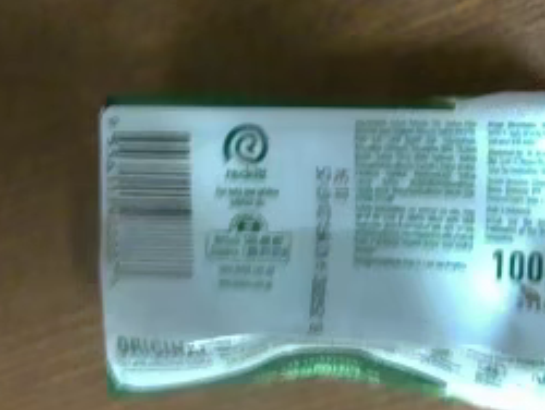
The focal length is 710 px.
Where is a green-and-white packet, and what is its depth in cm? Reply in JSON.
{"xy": [347, 243], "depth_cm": 11.8}
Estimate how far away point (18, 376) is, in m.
0.165
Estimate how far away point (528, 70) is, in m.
0.139
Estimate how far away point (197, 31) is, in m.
0.148
